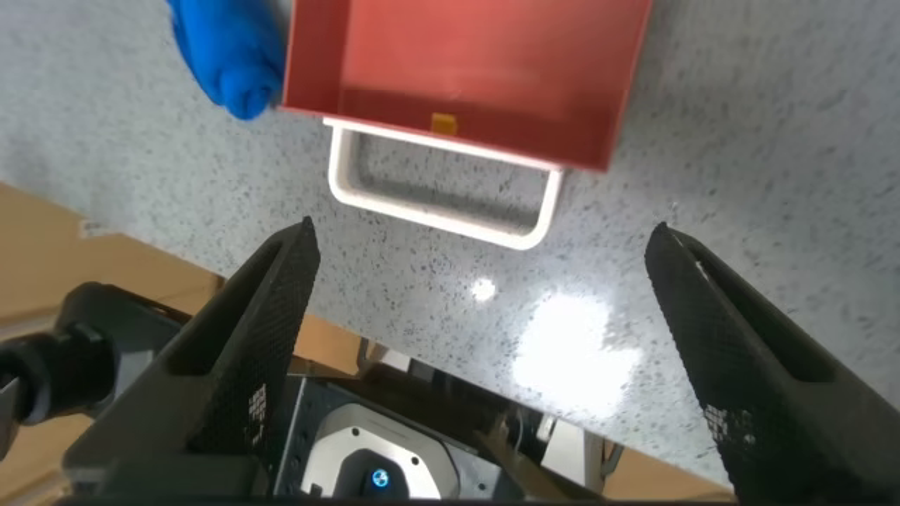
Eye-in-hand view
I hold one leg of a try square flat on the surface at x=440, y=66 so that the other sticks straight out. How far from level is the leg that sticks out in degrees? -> 90 degrees.
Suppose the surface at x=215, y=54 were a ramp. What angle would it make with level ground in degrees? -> 10 degrees.
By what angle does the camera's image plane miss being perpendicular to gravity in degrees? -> 21 degrees.
